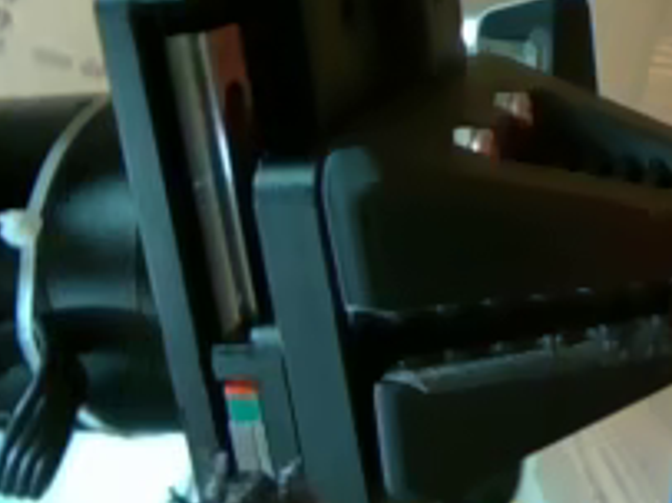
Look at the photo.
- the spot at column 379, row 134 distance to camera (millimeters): 146
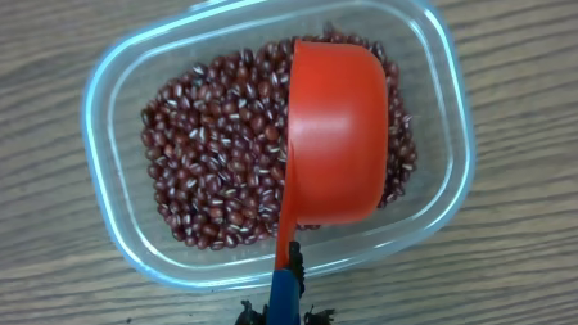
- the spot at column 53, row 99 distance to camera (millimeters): 252
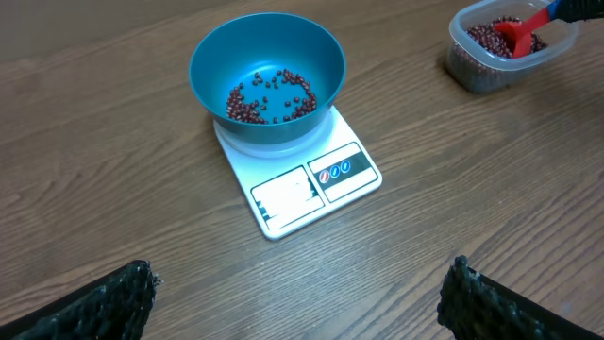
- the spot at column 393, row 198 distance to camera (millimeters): 365
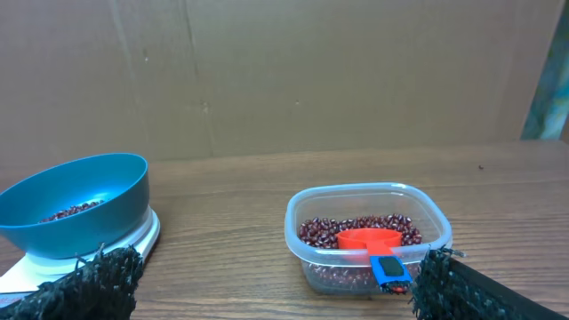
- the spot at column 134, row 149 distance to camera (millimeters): 654
